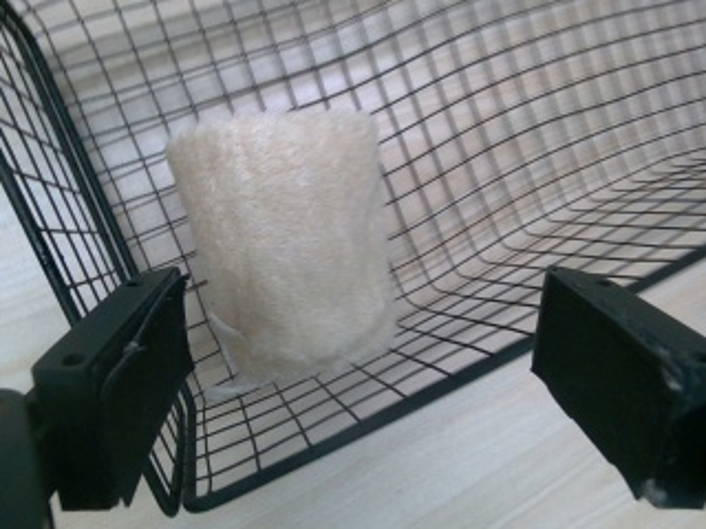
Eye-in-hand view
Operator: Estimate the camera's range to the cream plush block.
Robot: roughly 128mm
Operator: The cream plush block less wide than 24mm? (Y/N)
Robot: N
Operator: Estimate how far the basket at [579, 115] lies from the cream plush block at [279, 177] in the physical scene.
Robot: roughly 177mm
